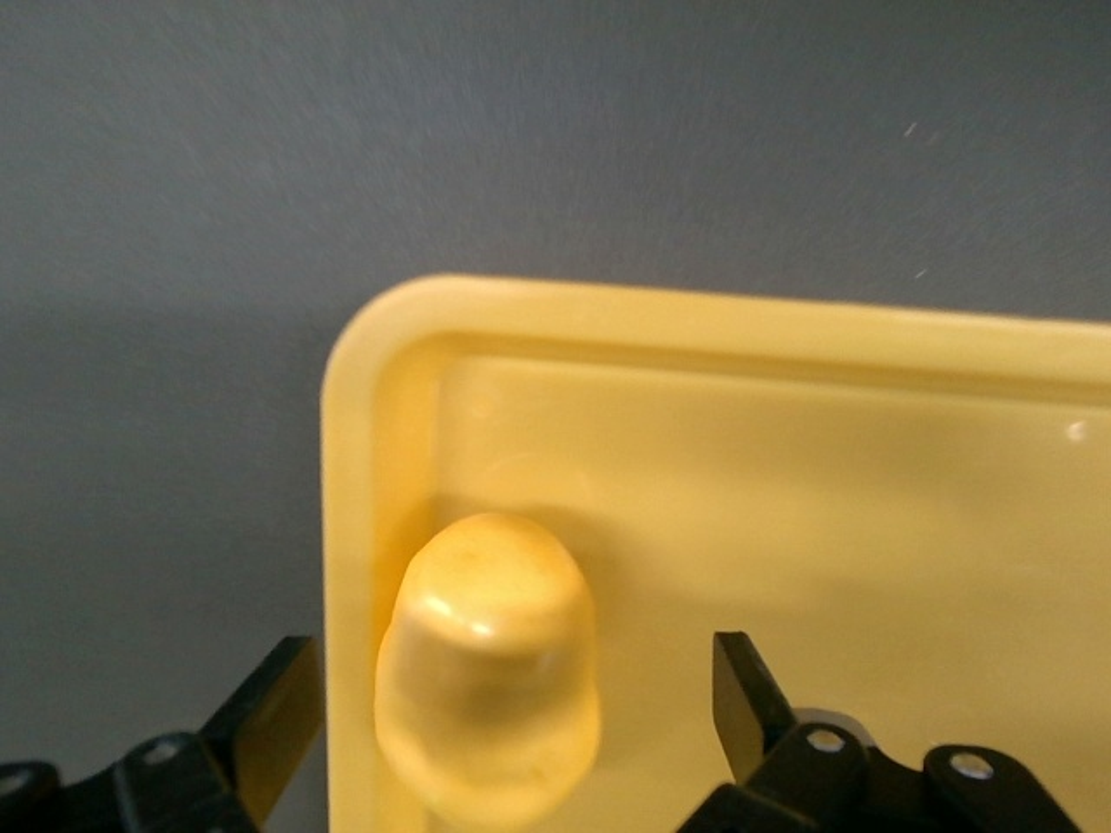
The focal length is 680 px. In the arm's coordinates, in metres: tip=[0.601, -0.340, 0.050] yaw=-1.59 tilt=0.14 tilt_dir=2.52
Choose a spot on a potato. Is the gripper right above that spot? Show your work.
Potato: pixel (492, 667)
Spot straight below the gripper: (520, 668)
Gap right in the image ~ -0.007 m
Gap up in the image ~ 0.001 m
Image right, in the arm's axes = (cos(yaw), sin(yaw)) = (cos(-1.59), sin(-1.59)) = (-0.019, -1.000)
Image up, in the arm's axes = (-sin(yaw), cos(yaw)) = (1.000, -0.019)
Move = gap right * image right + gap up * image up = -0.007 * (-0.019, -1.000) + 0.001 * (1.000, -0.019) = (0.001, 0.007) m
Target = tip + move = (0.601, -0.340) + (0.001, 0.007) = (0.602, -0.333) m
Distance to move = sqrt(0.001**2 + 0.007**2) = 0.007 m
Lined up (within 0.02 m)? 0.007 < 0.02, so yes
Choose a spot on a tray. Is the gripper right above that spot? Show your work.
Tray: pixel (782, 471)
Spot straight below the gripper: (520, 668)
Gap right in the image ~ 0.073 m
Gap up in the image ~ 0.039 m
Image right, in the arm's axes = (cos(yaw), sin(yaw)) = (cos(-1.59), sin(-1.59)) = (-0.019, -1.000)
Image up, in the arm's axes = (-sin(yaw), cos(yaw)) = (1.000, -0.019)
Move = gap right * image right + gap up * image up = 0.073 * (-0.019, -1.000) + 0.039 * (1.000, -0.019) = (0.038, -0.074) m
Target = tip + move = (0.601, -0.340) + (0.038, -0.074) = (0.639, -0.414) m
Distance to move = sqrt(0.038**2 + (-0.074)**2) = 0.083 m
Lined up (within 0.02 m)? 0.083 >= 0.02, so no
